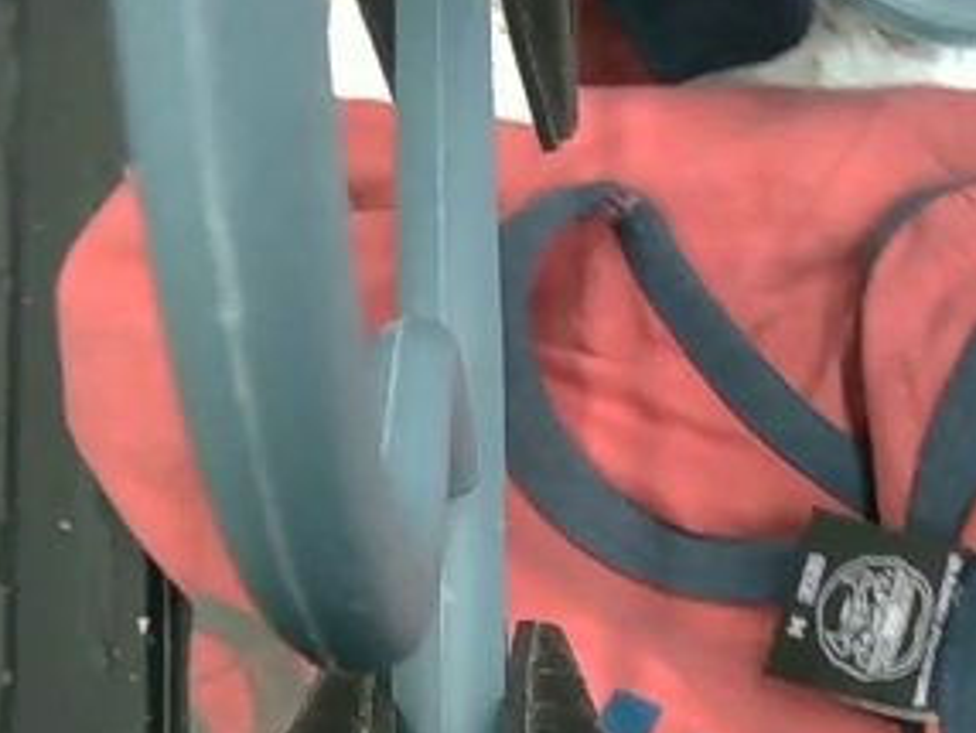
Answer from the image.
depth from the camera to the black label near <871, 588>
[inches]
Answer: 11.2 inches
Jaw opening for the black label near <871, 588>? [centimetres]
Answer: 3.5 centimetres
